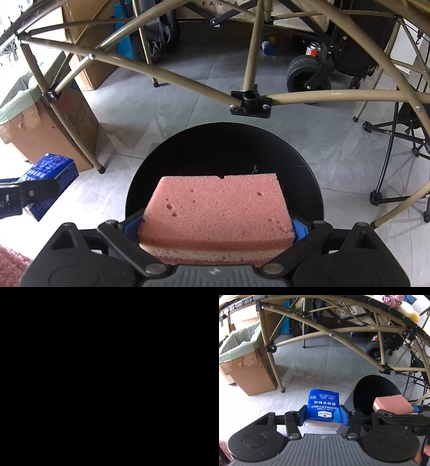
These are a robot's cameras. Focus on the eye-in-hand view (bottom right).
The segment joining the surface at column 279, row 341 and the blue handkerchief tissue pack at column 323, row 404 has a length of 89.6 centimeters.
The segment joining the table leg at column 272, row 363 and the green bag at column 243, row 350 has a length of 13.1 centimeters.
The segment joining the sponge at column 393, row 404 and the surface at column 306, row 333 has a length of 72.4 centimeters.
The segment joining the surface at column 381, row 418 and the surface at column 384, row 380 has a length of 29.0 centimeters.
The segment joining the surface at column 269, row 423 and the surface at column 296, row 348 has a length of 78.3 centimeters.
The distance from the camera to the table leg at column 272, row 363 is 34.0 centimeters.
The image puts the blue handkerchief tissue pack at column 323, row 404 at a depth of 14.2 centimeters.
